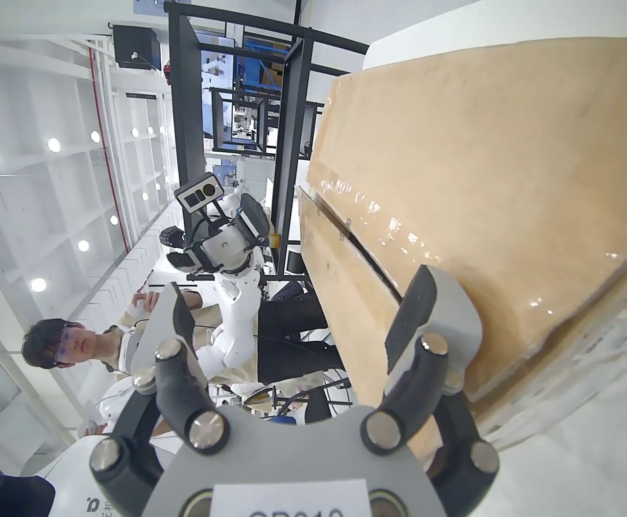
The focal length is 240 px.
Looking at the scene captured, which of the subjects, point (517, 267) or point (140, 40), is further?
point (140, 40)

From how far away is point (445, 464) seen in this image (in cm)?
6.5

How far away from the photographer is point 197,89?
74.0 centimetres

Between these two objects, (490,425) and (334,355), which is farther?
(334,355)

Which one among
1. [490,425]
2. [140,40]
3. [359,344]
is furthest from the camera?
[140,40]

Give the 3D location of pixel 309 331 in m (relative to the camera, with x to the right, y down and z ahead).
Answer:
(0.005, 0.322, 1.102)

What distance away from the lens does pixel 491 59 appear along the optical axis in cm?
8.6

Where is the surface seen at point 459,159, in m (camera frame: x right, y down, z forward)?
(0.067, -0.045, 0.101)

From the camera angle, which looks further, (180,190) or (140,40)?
(140,40)

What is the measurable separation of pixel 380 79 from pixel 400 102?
0.140ft

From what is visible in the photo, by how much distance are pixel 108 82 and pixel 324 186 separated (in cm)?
525.3

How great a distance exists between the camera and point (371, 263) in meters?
0.174

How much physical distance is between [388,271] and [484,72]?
4.09 inches

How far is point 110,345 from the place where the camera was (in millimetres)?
1038

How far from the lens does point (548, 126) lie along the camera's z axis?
0.224 ft

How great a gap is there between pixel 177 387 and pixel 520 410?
139 millimetres

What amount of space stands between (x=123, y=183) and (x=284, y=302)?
466.8cm

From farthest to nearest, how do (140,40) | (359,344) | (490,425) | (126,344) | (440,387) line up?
(140,40), (126,344), (359,344), (490,425), (440,387)

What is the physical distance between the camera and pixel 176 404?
0.207ft

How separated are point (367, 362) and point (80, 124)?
538.4 centimetres

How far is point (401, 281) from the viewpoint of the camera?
0.429 ft

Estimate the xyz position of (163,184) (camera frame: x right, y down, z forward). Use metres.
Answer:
(-3.053, -1.633, 4.916)

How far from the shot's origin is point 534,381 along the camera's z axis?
78 mm
